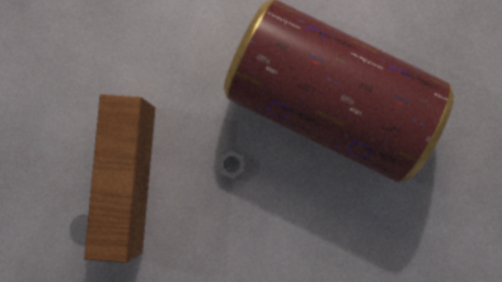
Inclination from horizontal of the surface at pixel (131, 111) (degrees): 1
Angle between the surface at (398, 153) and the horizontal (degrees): 40
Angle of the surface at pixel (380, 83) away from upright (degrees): 74
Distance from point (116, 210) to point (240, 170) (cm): 8.4
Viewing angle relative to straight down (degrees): 4
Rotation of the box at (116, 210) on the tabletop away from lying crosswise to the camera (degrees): 86
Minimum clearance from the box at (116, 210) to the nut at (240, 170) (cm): 4.4
